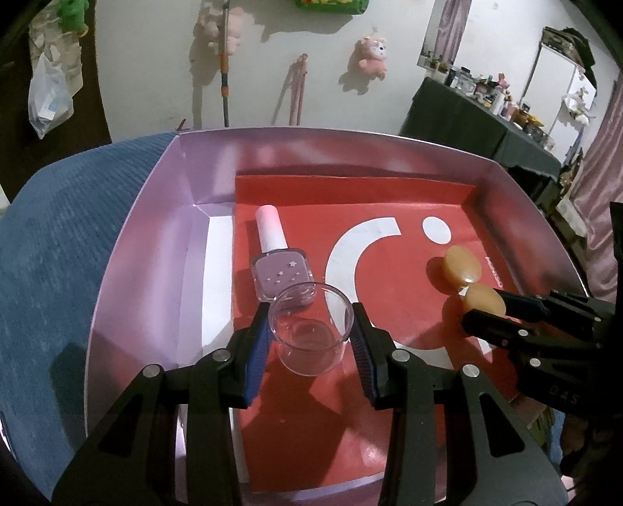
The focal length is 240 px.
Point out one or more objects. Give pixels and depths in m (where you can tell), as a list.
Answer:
- clear glass cup (310, 329)
- shallow pink-walled box (148, 234): 0.107 m
- lilac nail polish bottle (281, 274): 0.138 m

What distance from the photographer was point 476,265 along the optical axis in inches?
6.57

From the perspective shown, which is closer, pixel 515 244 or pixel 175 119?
pixel 515 244

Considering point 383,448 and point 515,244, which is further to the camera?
point 515,244

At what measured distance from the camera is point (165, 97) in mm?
875

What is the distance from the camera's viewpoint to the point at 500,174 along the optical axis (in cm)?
19.6

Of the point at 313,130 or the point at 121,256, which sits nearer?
the point at 121,256

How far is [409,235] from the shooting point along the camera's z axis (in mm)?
198

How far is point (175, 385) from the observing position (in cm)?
6.3

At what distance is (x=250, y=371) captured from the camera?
7.3cm

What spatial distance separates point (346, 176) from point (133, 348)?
187mm

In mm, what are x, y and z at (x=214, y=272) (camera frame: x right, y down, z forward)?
(-64, 16, 154)

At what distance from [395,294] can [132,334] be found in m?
0.160

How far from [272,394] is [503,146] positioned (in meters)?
1.264

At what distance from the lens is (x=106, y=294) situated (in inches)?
2.59

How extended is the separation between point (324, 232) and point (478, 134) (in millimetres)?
1210

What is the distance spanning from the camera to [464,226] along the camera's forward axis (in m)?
0.214

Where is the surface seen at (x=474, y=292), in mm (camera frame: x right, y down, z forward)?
(124, 33, 149)
